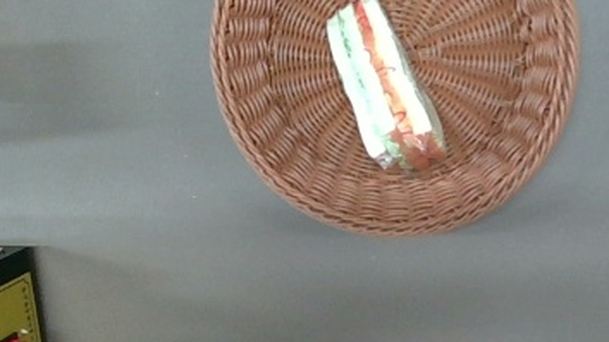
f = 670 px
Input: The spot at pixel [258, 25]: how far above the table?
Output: 21 millimetres.
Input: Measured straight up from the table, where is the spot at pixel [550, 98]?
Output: 44 millimetres.
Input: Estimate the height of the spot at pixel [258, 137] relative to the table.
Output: 41 millimetres.
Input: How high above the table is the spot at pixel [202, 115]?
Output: 0 millimetres.
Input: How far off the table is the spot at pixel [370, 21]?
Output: 58 millimetres.
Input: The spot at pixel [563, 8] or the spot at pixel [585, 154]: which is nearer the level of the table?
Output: The spot at pixel [585, 154].
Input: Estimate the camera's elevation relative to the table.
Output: 596 millimetres.
